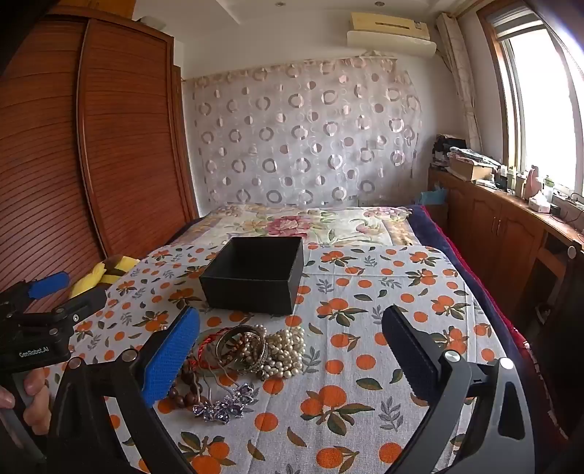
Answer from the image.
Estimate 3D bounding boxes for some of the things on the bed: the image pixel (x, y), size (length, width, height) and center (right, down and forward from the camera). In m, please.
1. pearl necklace: [286, 347], [0.056, 0.049, 0.020], [-0.011, 0.123, 0.220] m

